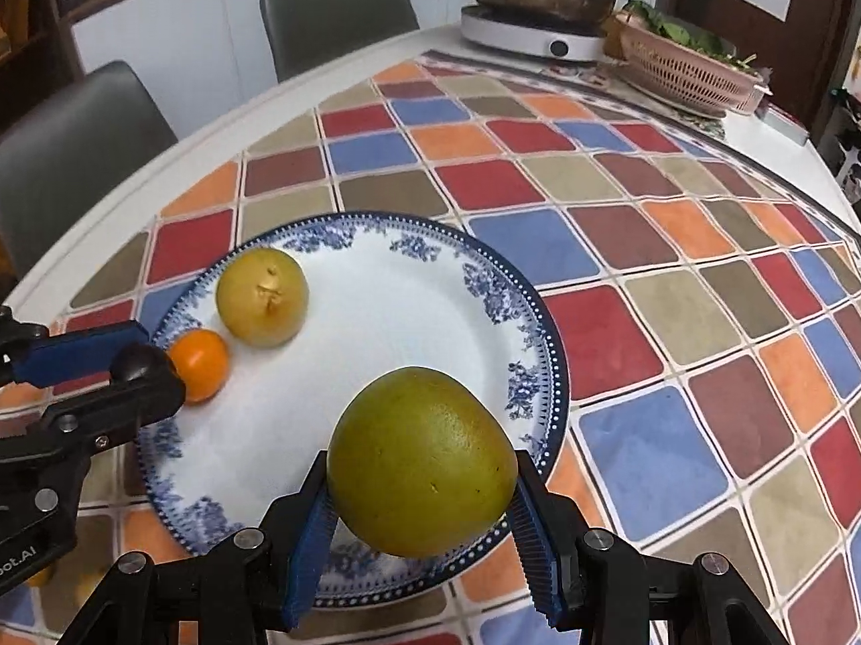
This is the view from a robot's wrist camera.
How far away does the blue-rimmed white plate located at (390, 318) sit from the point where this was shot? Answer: Looks like 21.4 cm.
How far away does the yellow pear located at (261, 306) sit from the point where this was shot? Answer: Looks like 17.5 cm.
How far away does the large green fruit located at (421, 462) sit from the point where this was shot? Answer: Looks like 8.5 cm.
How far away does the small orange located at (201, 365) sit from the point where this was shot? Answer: Looks like 17.2 cm.
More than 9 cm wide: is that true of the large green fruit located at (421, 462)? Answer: no
